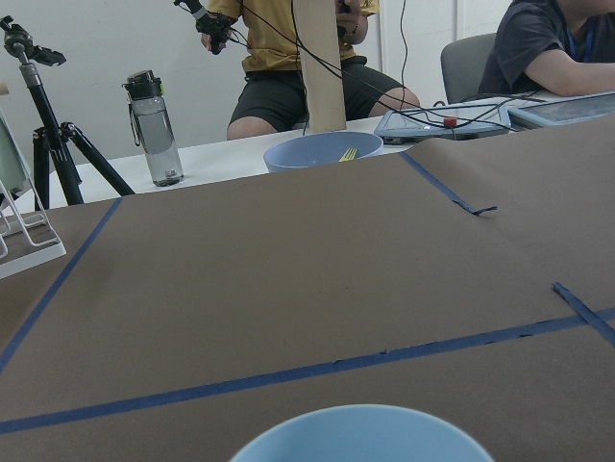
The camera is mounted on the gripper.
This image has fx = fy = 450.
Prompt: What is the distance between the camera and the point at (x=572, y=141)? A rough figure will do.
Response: Approximately 592 millimetres.

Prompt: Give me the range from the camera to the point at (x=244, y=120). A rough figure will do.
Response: Approximately 1310 millimetres.

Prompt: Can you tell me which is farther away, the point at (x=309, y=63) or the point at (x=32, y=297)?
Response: The point at (x=309, y=63).

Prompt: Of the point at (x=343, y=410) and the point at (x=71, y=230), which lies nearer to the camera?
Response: The point at (x=343, y=410).

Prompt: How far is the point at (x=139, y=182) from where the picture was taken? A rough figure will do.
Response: Approximately 1022 millimetres.

